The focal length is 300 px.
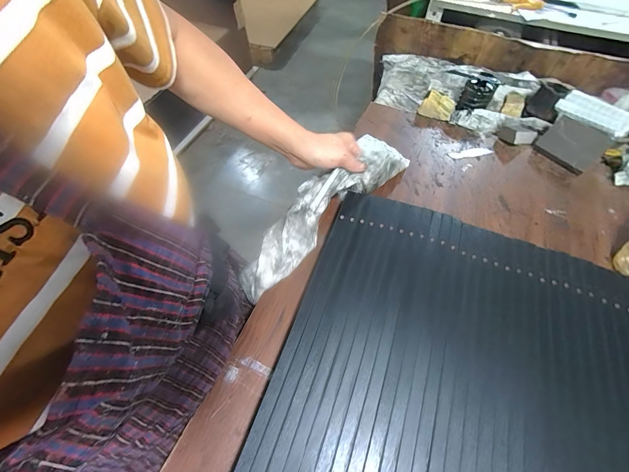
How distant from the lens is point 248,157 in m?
1.965

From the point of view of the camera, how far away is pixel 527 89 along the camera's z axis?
2.312 ft

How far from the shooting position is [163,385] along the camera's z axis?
295mm

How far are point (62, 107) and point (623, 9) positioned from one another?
1.469 meters

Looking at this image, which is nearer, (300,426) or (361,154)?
(300,426)

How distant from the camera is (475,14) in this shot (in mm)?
983

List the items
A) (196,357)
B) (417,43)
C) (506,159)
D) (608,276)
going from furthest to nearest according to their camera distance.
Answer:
(417,43), (506,159), (608,276), (196,357)

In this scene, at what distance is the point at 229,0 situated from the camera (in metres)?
1.862

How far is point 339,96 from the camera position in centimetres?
229.6

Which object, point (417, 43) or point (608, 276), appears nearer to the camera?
point (608, 276)

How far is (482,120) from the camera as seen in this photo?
65.8 cm

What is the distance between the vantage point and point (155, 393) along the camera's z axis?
0.292 m

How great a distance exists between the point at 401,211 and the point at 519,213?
228 mm

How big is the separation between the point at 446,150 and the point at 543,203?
0.649 ft

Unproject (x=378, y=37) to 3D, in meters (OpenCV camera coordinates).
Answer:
(0.174, -0.541, 0.819)

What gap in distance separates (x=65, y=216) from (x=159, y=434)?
10.40 inches

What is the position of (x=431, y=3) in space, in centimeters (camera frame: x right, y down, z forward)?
(40.6, -80.6, 103.9)

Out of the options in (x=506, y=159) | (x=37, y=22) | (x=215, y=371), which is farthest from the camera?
(x=506, y=159)

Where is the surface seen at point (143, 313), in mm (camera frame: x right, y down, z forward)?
(-112, 51, 196)

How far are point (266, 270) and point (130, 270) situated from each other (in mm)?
244

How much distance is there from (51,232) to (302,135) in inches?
12.85

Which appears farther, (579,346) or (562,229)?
(562,229)

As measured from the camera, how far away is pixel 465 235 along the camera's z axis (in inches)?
17.78
